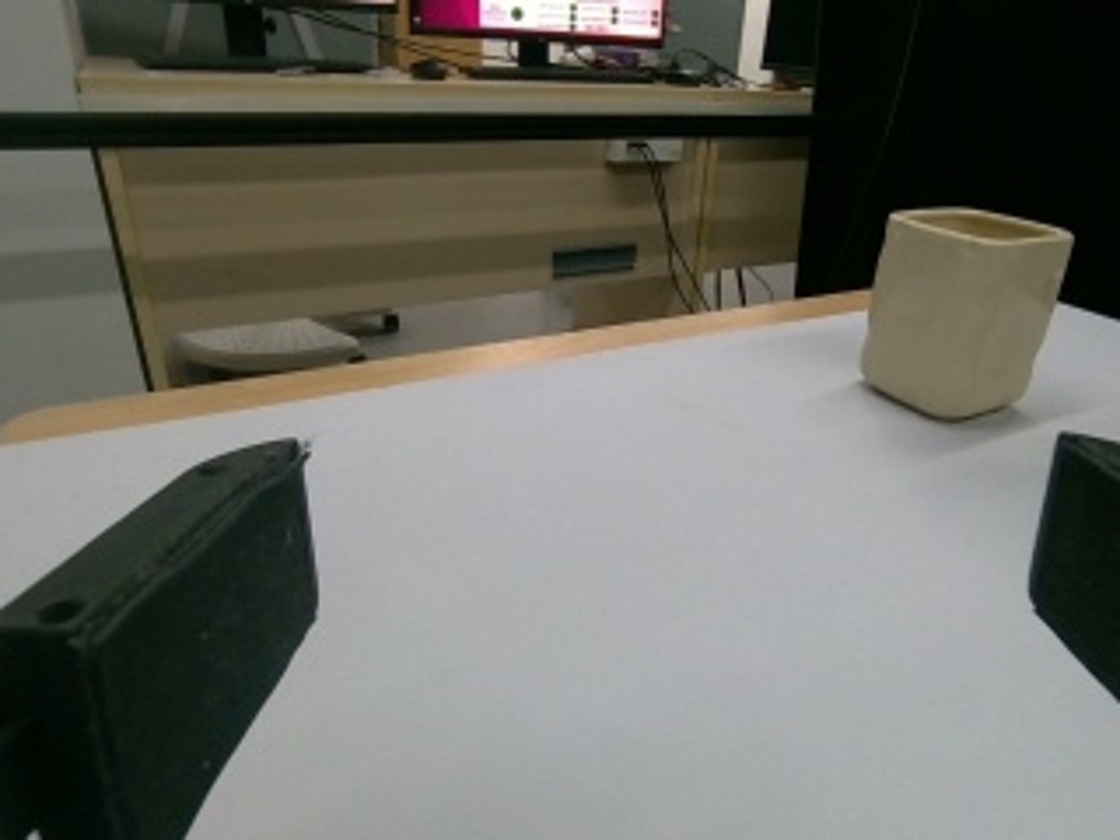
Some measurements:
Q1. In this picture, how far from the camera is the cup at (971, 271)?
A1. 405 millimetres

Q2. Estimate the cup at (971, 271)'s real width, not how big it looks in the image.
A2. 100 millimetres

